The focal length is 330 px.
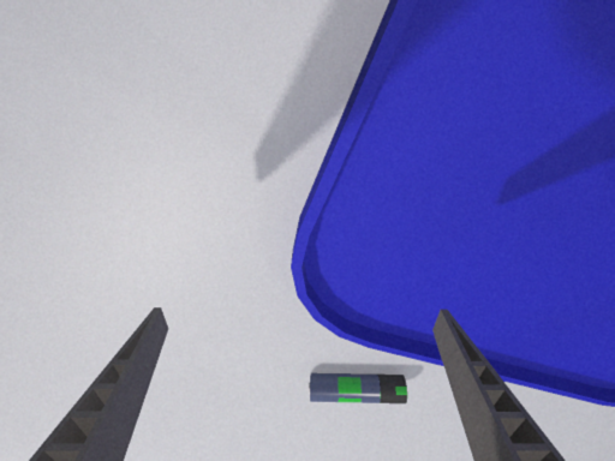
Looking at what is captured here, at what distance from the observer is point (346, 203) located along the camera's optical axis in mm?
146

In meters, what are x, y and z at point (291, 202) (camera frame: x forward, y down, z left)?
(0.151, -0.013, 0.007)

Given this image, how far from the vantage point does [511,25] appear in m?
0.10

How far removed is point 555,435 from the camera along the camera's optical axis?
0.28 metres

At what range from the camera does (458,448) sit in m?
0.31

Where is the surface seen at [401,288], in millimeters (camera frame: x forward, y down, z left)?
(178, 31, -50)

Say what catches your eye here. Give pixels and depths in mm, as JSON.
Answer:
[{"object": "battery", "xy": [357, 388], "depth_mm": 223}]

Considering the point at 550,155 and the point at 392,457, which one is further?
the point at 392,457

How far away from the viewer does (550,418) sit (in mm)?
266

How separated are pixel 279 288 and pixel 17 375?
0.765ft

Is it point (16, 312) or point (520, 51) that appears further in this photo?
point (16, 312)

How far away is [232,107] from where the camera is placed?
0.13 meters

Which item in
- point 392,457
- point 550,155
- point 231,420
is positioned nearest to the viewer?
point 550,155

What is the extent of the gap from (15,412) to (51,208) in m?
0.26

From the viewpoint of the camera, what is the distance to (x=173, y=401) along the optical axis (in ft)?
0.90

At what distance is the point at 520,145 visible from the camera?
127 millimetres

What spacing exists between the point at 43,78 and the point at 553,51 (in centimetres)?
17.6

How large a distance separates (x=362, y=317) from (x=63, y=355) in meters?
0.21
